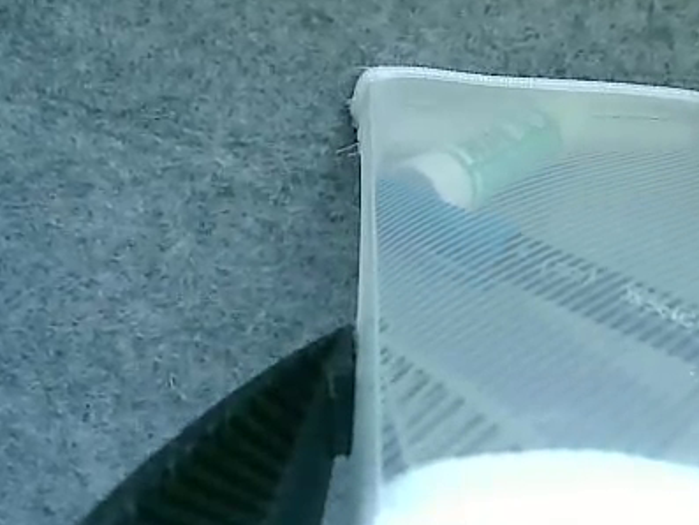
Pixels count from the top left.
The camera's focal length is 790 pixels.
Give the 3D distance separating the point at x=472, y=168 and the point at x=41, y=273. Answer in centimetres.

~14.2 centimetres

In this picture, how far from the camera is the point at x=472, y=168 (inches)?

~9.3 inches

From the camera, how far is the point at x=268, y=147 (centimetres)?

~25.4 centimetres

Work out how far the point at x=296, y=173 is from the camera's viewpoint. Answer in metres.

~0.255 metres

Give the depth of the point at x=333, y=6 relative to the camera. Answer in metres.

~0.249 metres

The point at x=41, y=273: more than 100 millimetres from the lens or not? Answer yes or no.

yes

